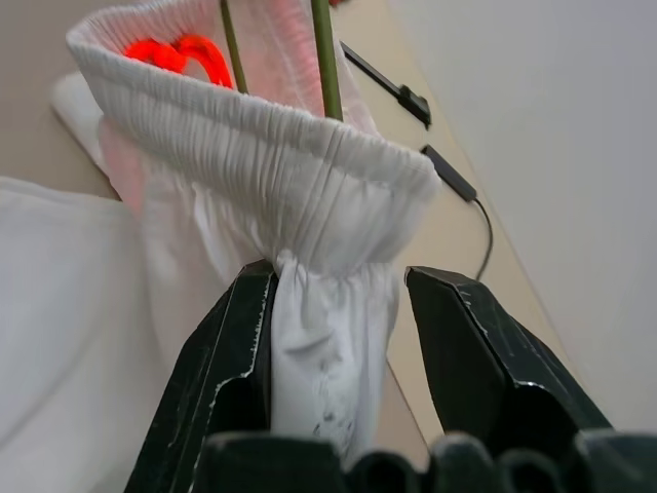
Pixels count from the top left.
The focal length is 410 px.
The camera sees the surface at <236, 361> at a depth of 6 cm.
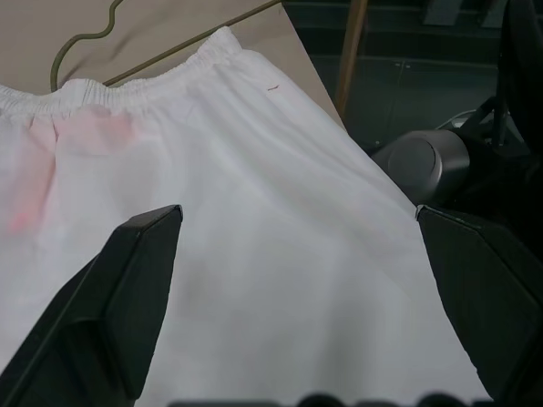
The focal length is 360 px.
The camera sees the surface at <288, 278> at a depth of 20 cm.
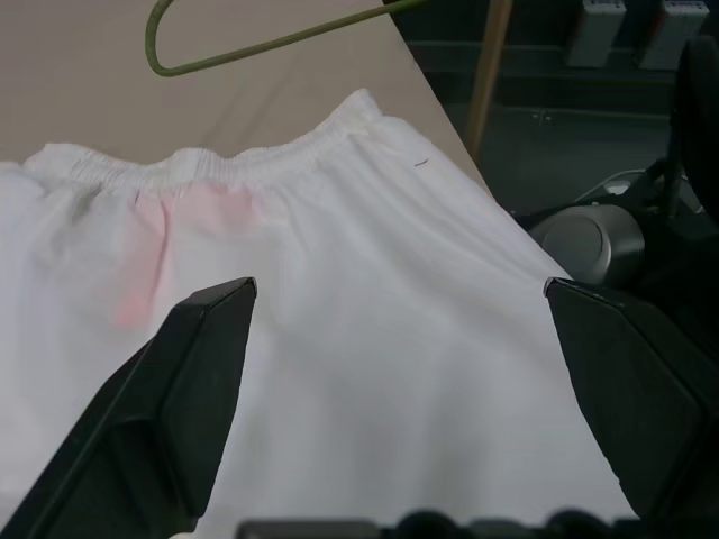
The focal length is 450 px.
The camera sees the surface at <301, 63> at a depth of 38 cm.
